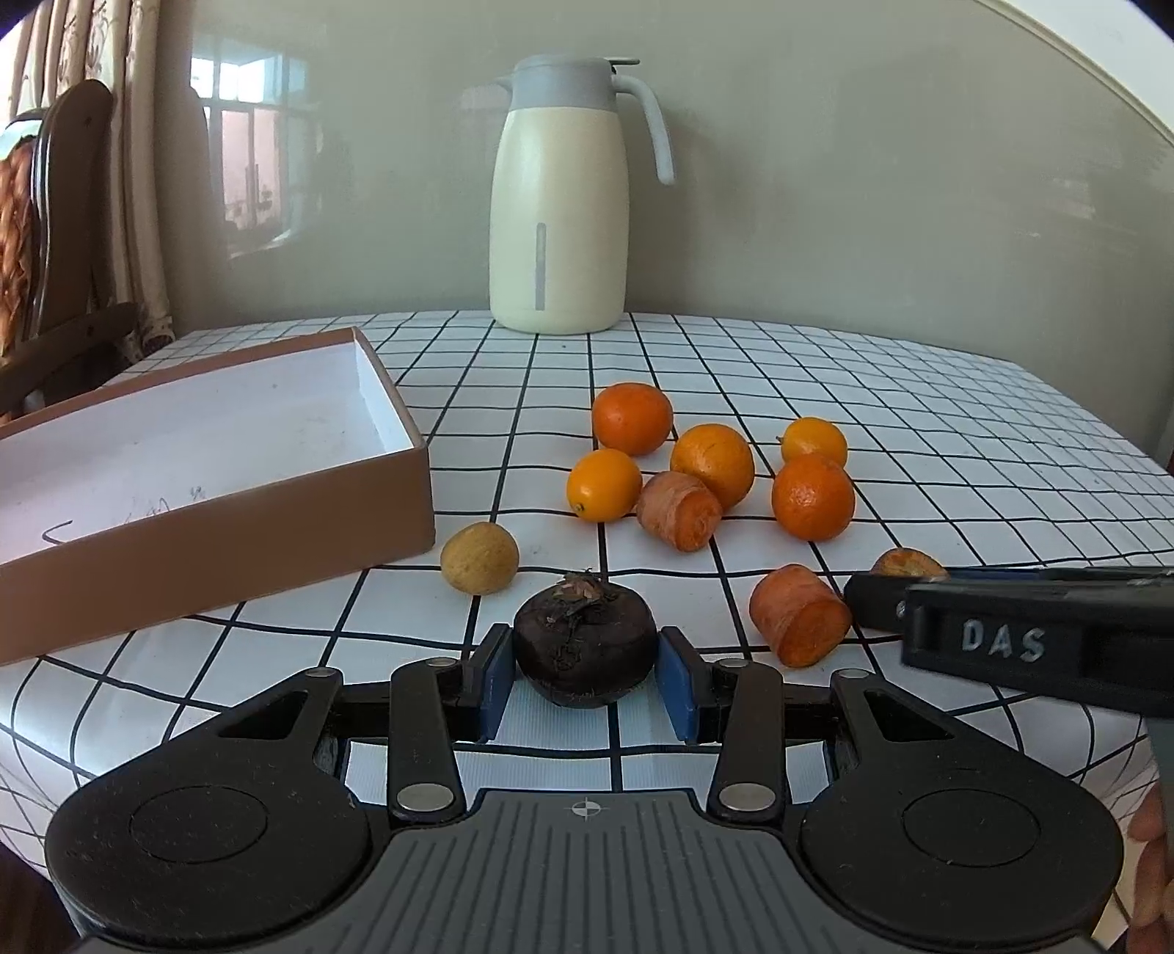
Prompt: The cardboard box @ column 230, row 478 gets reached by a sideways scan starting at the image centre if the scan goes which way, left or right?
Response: left

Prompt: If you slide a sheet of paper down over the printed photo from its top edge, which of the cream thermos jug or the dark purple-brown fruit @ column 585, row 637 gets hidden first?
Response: the cream thermos jug

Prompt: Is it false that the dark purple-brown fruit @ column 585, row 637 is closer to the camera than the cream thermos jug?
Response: no

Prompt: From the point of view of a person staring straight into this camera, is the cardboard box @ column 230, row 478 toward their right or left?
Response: right

